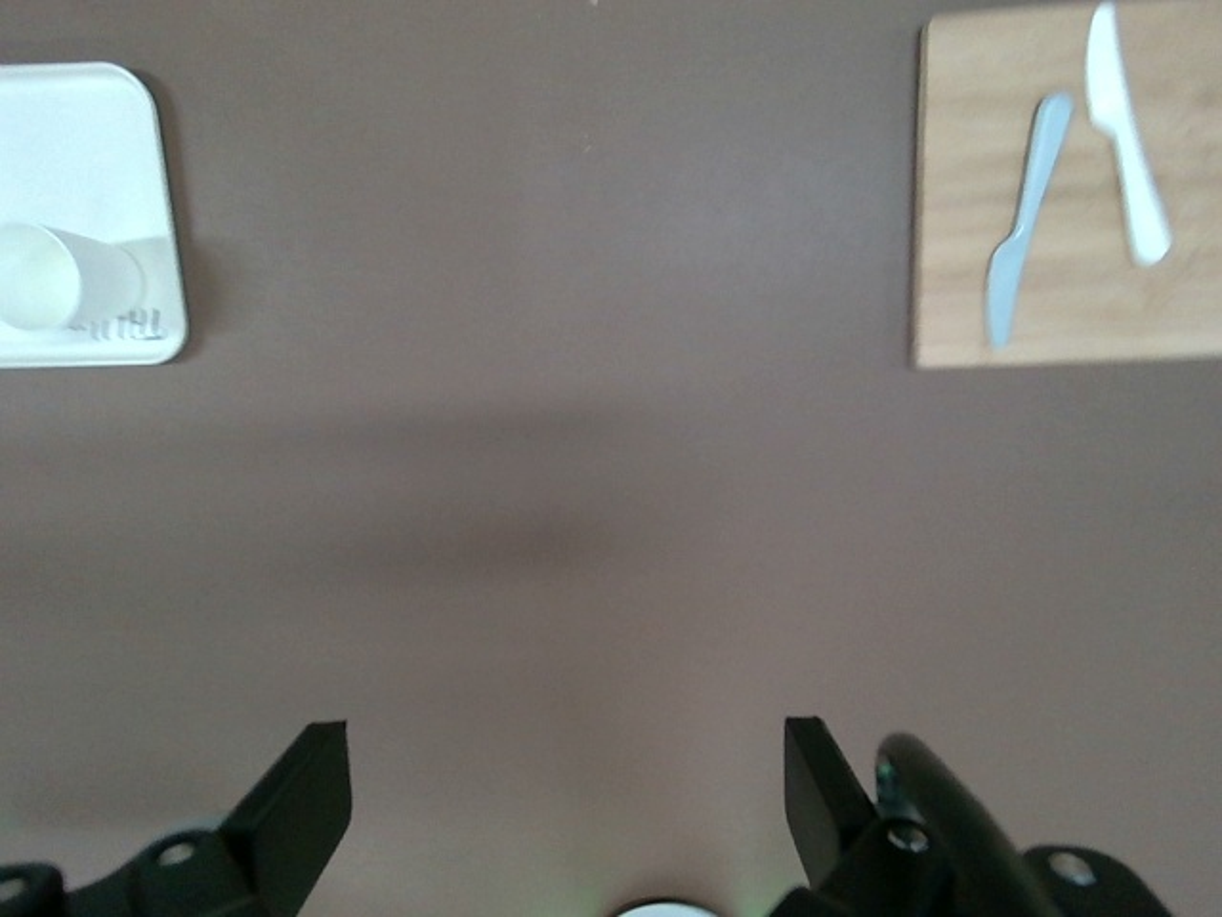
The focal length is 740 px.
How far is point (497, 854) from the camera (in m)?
0.670
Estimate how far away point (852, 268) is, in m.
0.548
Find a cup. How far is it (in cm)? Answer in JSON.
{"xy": [62, 277], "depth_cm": 52.1}
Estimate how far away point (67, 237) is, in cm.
50.7
